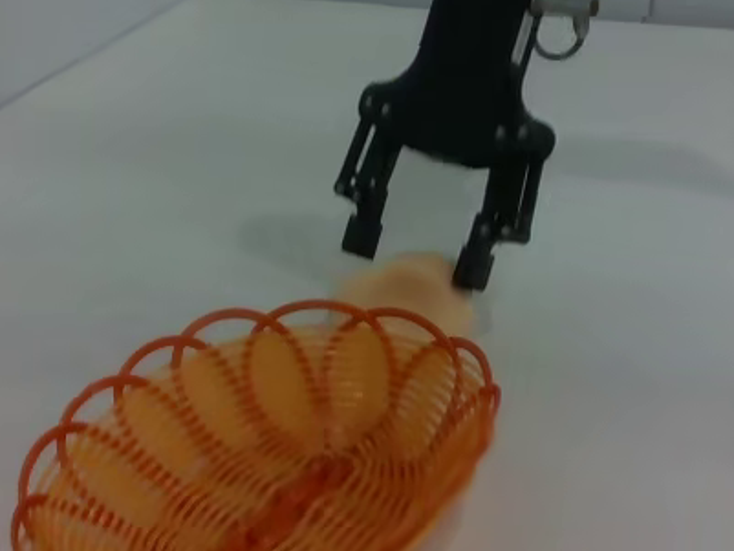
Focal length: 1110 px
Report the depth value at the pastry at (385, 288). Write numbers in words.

forty-eight centimetres

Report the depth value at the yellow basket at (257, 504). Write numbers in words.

thirty-seven centimetres

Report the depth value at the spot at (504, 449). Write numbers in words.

forty-two centimetres

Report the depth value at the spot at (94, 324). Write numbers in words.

forty-nine centimetres

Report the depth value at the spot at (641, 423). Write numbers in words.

forty-four centimetres

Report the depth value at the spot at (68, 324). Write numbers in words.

forty-nine centimetres

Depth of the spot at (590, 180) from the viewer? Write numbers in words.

sixty-three centimetres

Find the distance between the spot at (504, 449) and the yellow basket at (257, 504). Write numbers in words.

ten centimetres

